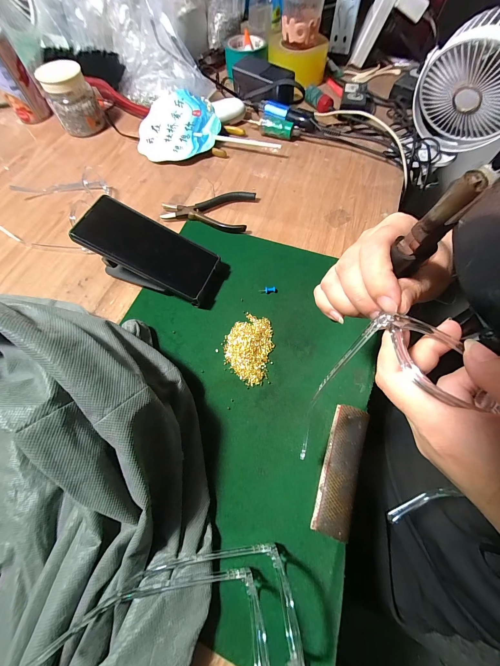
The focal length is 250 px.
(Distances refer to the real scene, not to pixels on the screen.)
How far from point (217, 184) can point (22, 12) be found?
646mm

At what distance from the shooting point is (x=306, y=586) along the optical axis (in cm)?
21.6

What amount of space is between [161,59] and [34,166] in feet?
1.060

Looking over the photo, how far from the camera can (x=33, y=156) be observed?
47.9 centimetres

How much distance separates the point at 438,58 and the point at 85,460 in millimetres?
632

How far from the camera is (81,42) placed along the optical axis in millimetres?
538

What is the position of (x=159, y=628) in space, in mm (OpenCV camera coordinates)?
(-68, 221, 188)

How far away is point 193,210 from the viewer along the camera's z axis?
388 millimetres

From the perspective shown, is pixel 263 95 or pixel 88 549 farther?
pixel 263 95

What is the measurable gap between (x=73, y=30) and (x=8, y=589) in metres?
0.928

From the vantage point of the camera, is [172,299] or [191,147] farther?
[191,147]

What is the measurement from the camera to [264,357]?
0.299 meters

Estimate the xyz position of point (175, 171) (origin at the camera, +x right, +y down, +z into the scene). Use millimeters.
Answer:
(-131, -286, 446)

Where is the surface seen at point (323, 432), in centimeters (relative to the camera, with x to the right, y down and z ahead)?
(7.7, 10.5, 26.5)

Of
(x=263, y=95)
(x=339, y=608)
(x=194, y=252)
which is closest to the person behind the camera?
(x=339, y=608)

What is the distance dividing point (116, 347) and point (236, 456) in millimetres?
160

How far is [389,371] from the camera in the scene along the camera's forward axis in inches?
5.28

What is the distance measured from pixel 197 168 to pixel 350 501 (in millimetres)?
533

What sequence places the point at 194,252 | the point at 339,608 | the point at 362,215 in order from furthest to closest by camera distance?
the point at 362,215 > the point at 194,252 > the point at 339,608

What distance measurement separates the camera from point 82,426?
18.7 centimetres

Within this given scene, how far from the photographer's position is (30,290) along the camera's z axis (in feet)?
1.155

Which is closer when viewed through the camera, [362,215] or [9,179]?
[362,215]

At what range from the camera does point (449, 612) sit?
0.917 feet
